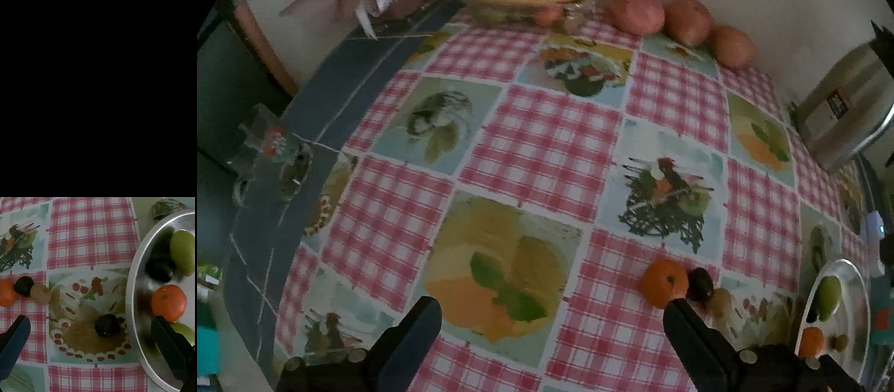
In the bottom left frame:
[request] How far from the camera would you say the dark round fruit @ x=107, y=325 is in millimeters? Reply in plain English.
[reply] 153 mm.
[request] Would you mind estimating how wide the dark round fruit @ x=107, y=325 is in millimeters? Reply in plain English.
[reply] Somewhere near 26 mm.
